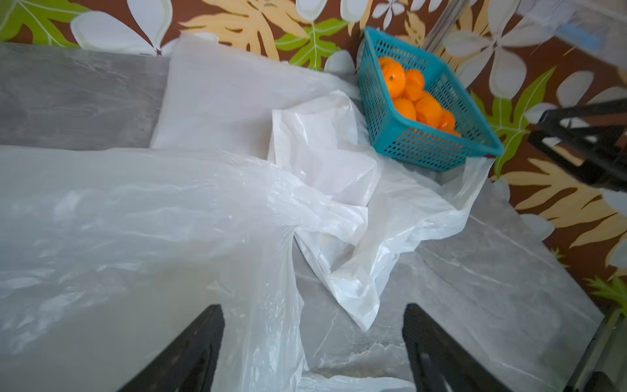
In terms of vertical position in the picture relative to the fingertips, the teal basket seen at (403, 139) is further up.
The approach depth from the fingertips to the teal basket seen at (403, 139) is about 13.3 in.
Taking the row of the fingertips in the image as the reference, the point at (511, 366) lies below it.
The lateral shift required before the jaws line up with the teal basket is 6.6 in to the right.
